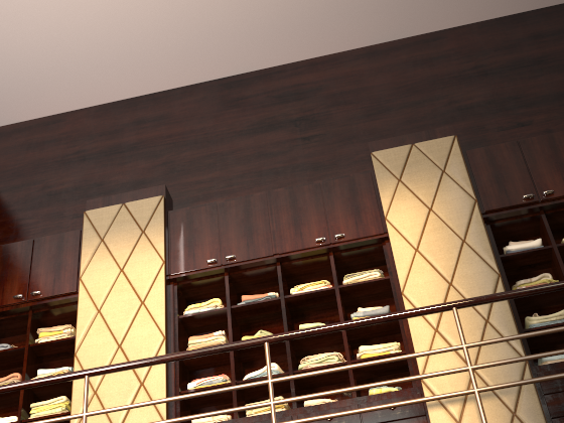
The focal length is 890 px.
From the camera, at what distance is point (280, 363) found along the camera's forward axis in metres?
5.78

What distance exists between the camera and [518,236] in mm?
5965

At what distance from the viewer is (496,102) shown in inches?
267

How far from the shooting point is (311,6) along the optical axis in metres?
7.06

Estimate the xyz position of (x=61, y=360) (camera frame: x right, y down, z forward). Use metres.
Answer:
(-1.51, 1.01, 6.12)

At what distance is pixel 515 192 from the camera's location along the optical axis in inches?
230

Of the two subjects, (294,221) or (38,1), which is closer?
(294,221)

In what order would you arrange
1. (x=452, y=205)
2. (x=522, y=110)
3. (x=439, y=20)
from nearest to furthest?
(x=452, y=205) < (x=522, y=110) < (x=439, y=20)

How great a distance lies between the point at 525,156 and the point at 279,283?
1.85m

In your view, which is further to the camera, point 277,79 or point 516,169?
point 277,79

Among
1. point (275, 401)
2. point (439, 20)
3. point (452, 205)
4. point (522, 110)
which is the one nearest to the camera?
point (275, 401)

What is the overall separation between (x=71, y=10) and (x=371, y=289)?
3.21 metres

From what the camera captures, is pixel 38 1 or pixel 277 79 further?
pixel 277 79

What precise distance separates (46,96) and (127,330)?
2.71 metres

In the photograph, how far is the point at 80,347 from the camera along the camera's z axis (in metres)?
5.70

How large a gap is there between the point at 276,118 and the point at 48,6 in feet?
6.48

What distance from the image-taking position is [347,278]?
5831 mm

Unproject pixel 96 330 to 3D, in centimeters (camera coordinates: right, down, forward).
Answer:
(-120, 77, 576)

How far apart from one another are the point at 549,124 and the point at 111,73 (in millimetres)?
3520

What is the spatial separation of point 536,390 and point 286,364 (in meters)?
1.58

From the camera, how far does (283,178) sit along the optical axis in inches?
265

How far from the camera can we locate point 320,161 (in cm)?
676

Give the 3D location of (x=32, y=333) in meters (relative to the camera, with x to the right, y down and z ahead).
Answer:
(-1.69, 0.83, 6.05)
